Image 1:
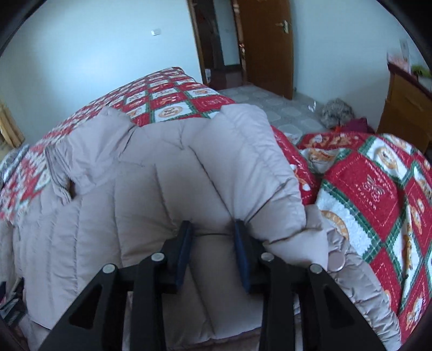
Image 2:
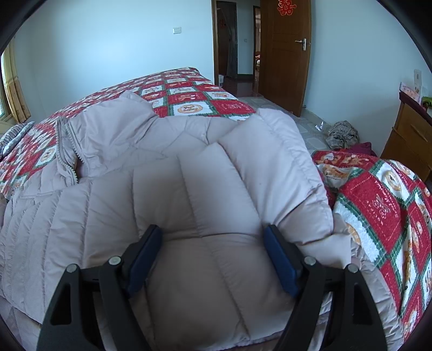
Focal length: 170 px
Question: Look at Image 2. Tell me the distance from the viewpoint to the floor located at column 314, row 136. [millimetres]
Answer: Its depth is about 1344 mm.

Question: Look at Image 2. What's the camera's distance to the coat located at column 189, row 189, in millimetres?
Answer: The coat located at column 189, row 189 sits about 125 mm away.

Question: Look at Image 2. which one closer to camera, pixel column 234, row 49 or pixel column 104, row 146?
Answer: Pixel column 104, row 146 is nearer the lens.

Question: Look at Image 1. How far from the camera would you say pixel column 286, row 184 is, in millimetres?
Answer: 105 mm from the camera.

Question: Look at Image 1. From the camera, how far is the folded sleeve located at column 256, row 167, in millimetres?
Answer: The folded sleeve located at column 256, row 167 sits about 114 mm away.

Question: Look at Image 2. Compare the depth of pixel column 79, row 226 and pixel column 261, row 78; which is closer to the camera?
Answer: Pretty sure it's pixel column 79, row 226.

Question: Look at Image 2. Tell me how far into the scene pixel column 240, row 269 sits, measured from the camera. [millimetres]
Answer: It's about 84 mm away.

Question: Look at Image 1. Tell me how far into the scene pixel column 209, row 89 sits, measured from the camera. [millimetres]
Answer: The camera is 394 mm from pixel column 209, row 89.

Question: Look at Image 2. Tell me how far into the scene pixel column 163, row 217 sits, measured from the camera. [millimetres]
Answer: That's 110 mm.

